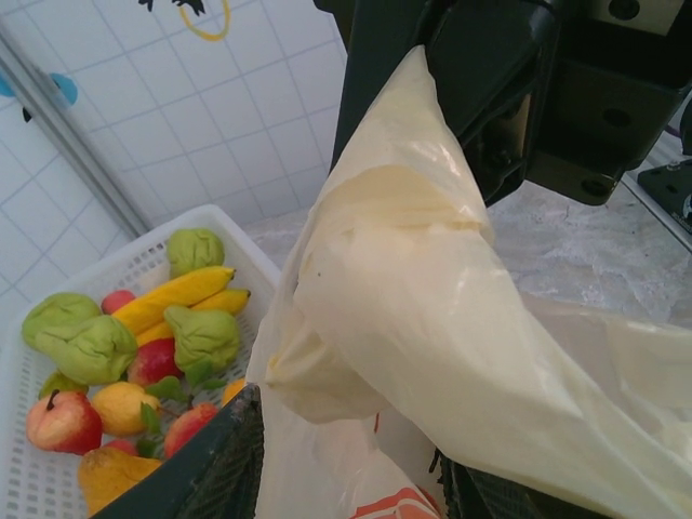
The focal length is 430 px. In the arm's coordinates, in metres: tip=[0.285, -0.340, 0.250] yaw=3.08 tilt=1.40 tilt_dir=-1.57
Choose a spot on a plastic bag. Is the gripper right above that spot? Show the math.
Plastic bag: pixel (397, 310)
Spot straight below the gripper: (350, 407)
Error right in the picture ≈ 0.020 m
Error up in the picture ≈ -0.008 m (measured in the arm's xy plane; from this camera angle, the point appears above the landing spot)
Picture right, in the arm's axes = (cos(yaw), sin(yaw)) = (cos(3.08), sin(3.08)) = (-0.998, 0.062)
Picture up, in the arm's axes = (-sin(yaw), cos(yaw)) = (-0.062, -0.998)
Move = error right × picture right + error up × picture up = 0.020 × (-0.998, 0.062) + (-0.008) × (-0.062, -0.998) = (-0.019, 0.009) m
Target = tip + move = (0.285, -0.340) + (-0.019, 0.009) = (0.266, -0.331) m
Distance to move = √((-0.019)² + 0.009²) = 0.021 m
Lined up (within 0.02 m)? 0.021 ≥ 0.02, so no
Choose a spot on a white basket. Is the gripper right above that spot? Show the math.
White basket: pixel (39, 489)
Spot straight below the gripper: (350, 407)
Error right in the picture ≈ -0.306 m
Error up in the picture ≈ 0.091 m (measured in the arm's xy plane; from this camera angle, the point appears below the landing spot)
Picture right, in the arm's axes = (cos(yaw), sin(yaw)) = (cos(3.08), sin(3.08)) = (-0.998, 0.062)
Picture up, in the arm's axes = (-sin(yaw), cos(yaw)) = (-0.062, -0.998)
Move = error right × picture right + error up × picture up = -0.306 × (-0.998, 0.062) + 0.091 × (-0.062, -0.998) = (0.300, -0.110) m
Target = tip + move = (0.285, -0.340) + (0.300, -0.110) = (0.585, -0.450) m
Distance to move = √(0.300² + (-0.110)²) = 0.320 m
Lined up (within 0.02 m)? 0.320 ≥ 0.02, so no
